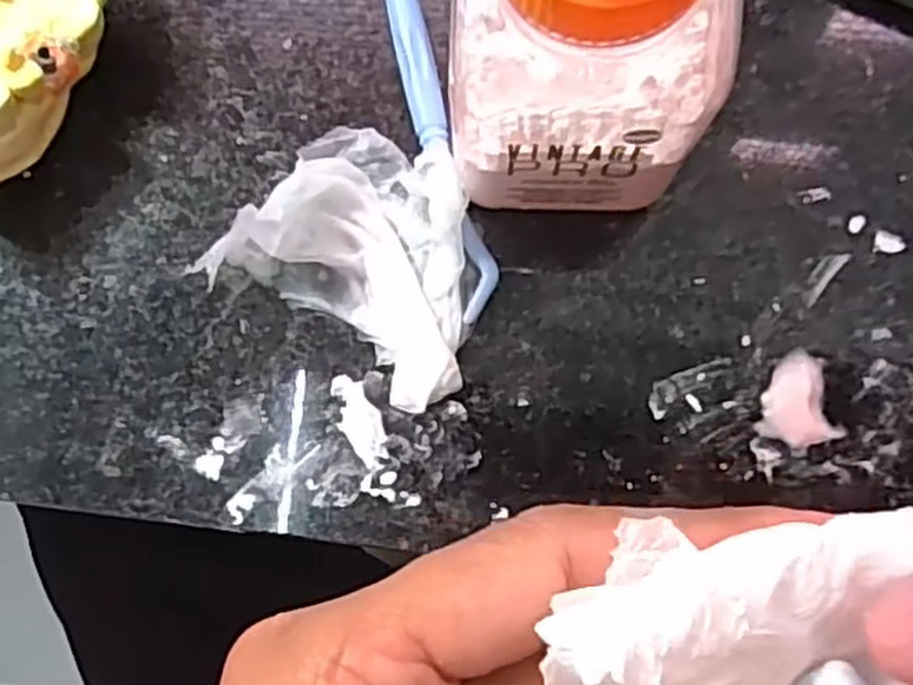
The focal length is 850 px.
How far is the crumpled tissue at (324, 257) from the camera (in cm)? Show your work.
Opposite edges: (225, 232), (461, 388)
Actual span ≈ 5.5 cm
Apparent span = √((461 − 225)² + (388 − 232)²) = 283 px
Depth = focal length × actual span / apparent span = 850 × 5.5 / 283 = 16.5 cm
